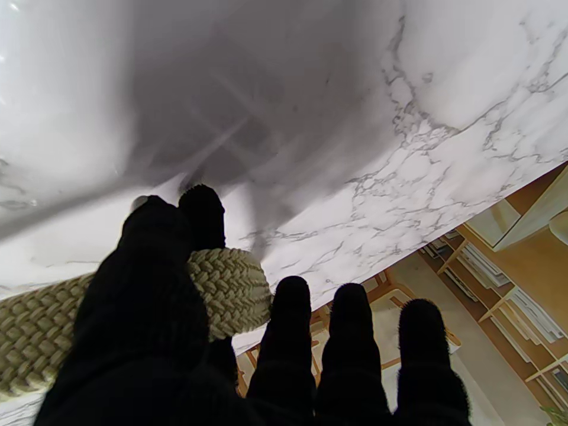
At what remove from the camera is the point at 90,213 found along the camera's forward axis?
0.384ft

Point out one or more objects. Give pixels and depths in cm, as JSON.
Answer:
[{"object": "belt", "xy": [226, 290], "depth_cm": 10.6}]

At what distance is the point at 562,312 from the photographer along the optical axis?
0.561m

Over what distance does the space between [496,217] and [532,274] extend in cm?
13.5

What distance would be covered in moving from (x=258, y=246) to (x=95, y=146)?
0.400ft

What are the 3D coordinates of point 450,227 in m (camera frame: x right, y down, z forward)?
(0.200, 0.018, 0.391)

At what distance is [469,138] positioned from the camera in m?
0.209

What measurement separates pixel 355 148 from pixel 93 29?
11.7 cm

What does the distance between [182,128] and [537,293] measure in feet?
2.355

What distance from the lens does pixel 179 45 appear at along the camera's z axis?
0.275ft

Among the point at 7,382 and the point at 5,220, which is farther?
the point at 5,220

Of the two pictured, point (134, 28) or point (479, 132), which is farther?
point (479, 132)

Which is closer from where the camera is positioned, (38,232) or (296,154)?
(38,232)

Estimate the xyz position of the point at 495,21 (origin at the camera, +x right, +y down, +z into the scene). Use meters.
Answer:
(0.082, -0.075, 0.129)

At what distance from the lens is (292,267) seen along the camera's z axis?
0.265 meters

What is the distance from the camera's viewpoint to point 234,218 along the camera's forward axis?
0.164 meters

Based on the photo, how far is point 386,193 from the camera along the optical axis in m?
0.225

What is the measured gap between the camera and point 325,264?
11.78 inches
